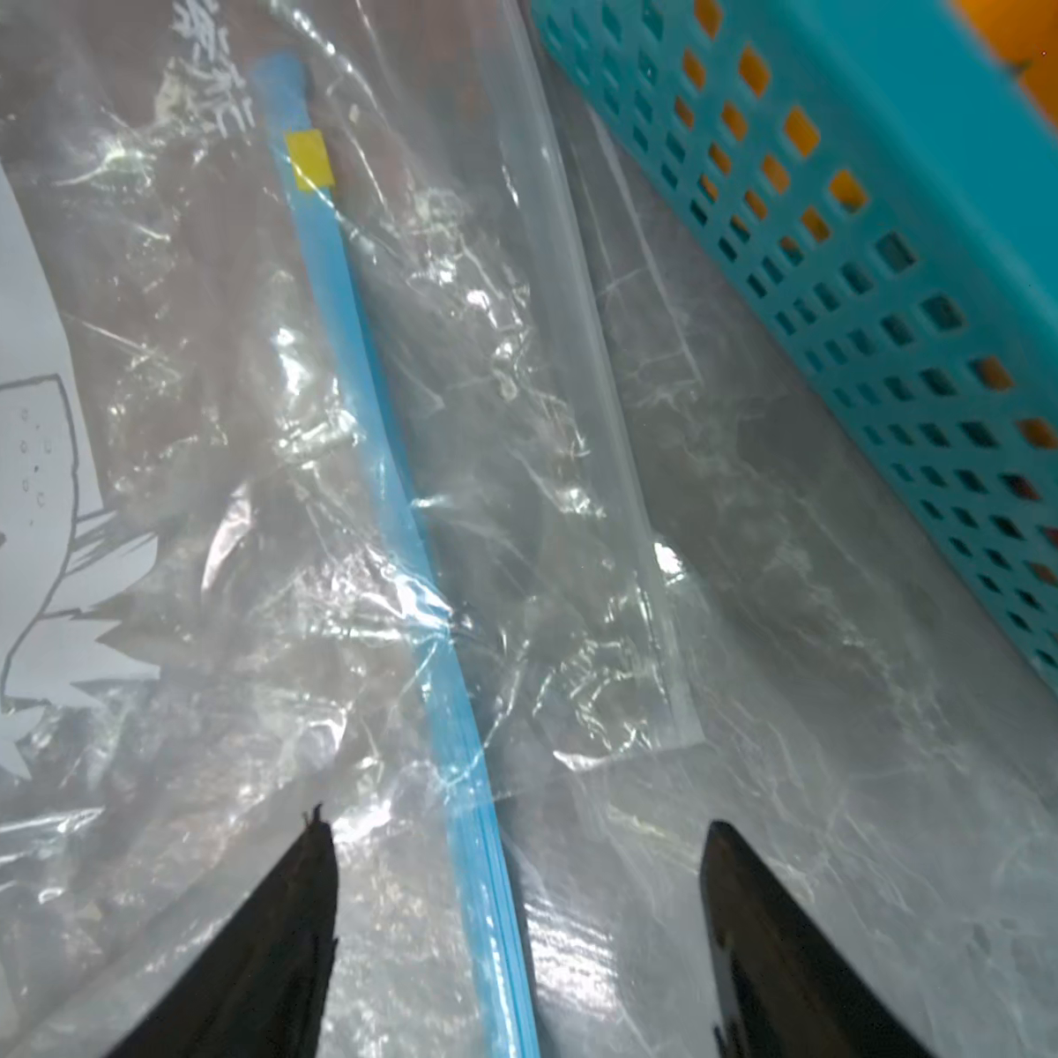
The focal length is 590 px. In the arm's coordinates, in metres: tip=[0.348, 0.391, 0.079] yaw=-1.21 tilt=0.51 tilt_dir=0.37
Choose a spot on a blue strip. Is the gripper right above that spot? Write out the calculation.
Blue strip: pixel (277, 75)
Where the gripper would land: (524, 736)
Offset right in the image ≈ -0.067 m
Offset up in the image ≈ 0.161 m
Image right, in the arm's axes = (cos(yaw), sin(yaw)) = (cos(-1.21), sin(-1.21)) = (0.353, -0.936)
Image up, in the arm's axes = (-sin(yaw), cos(yaw)) = (0.936, 0.353)
Move = offset right * image right + offset up * image up = -0.067 * (0.353, -0.936) + 0.161 * (0.936, 0.353) = (0.127, 0.120) m
Goal = tip + move = (0.348, 0.391) + (0.127, 0.120) = (0.475, 0.511) m
Length of the move = sqrt(0.127^2 + 0.120^2) = 0.175 m
Lined up (within 0.02 m)? 0.175 >= 0.02, so no
